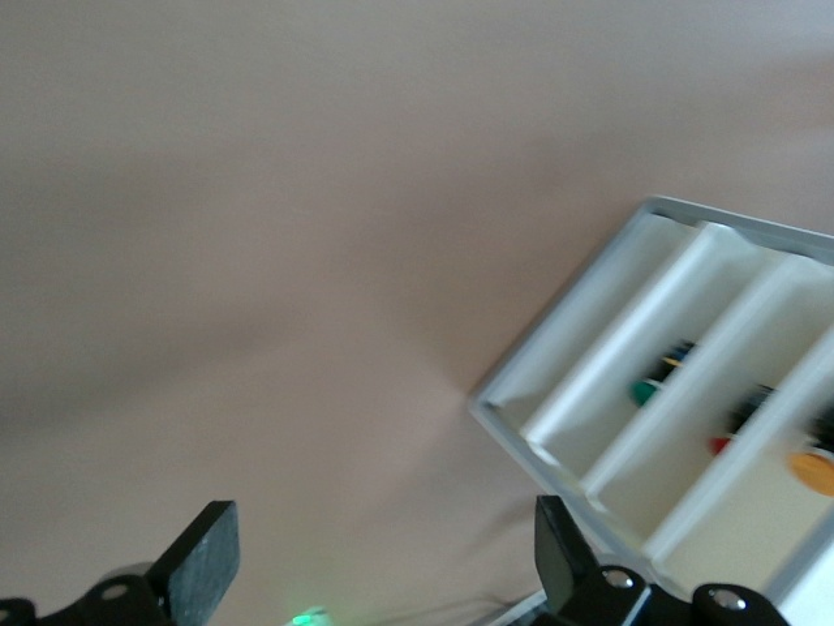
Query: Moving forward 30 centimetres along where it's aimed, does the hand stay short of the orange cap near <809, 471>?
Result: no
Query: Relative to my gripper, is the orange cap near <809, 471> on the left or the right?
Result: With respect to the fingers, the orange cap near <809, 471> is located on the right.
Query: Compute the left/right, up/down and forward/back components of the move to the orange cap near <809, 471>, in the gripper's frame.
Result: In the end effector's own frame, reaching the orange cap near <809, 471> takes a move of 28.0 centimetres right, 6.0 centimetres down and 18.0 centimetres forward.
